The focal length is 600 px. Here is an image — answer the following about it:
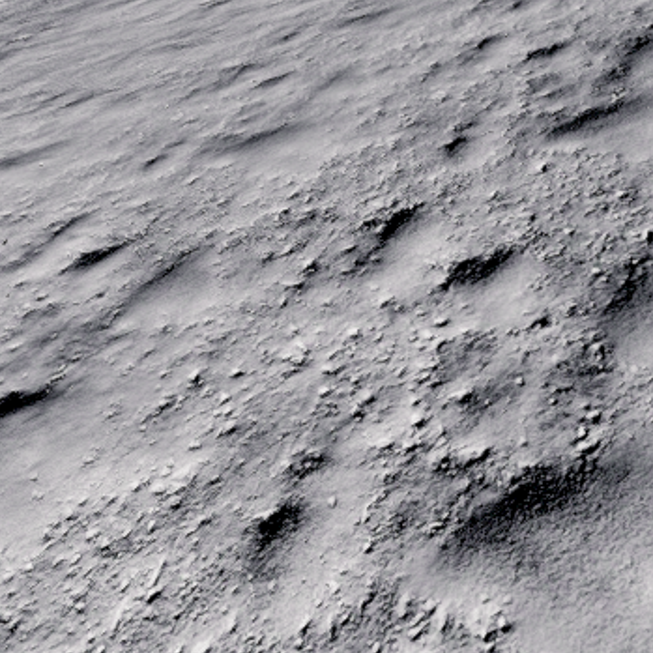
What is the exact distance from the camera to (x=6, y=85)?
13.4m

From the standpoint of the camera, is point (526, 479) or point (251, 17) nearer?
point (526, 479)

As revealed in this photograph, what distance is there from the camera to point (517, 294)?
4.29 m

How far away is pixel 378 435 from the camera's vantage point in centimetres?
383

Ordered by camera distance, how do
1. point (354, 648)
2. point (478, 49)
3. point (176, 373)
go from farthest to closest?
point (478, 49) > point (176, 373) > point (354, 648)

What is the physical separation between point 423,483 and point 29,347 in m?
3.94

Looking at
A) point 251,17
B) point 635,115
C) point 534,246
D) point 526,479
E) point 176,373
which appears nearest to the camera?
point 526,479

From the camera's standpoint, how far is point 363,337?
14.7ft

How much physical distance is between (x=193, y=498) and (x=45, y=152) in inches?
293

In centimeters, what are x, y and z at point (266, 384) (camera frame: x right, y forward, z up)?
(-40, 445, -38)

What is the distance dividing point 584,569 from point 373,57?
7626mm

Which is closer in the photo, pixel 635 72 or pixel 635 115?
pixel 635 115

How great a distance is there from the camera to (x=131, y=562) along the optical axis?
379cm

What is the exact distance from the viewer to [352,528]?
3461mm

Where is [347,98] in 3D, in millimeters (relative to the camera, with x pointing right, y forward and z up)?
(280, 7697, 3080)

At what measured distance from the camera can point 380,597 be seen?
10.4ft

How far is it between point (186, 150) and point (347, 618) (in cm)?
639

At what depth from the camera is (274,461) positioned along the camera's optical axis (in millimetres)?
3949

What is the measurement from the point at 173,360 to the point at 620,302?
3395mm

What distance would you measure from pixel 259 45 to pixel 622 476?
974 centimetres

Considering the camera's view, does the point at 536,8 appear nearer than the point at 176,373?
No

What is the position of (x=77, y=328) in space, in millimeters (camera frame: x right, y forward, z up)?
(-2178, 5729, 38)

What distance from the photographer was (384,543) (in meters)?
3.34
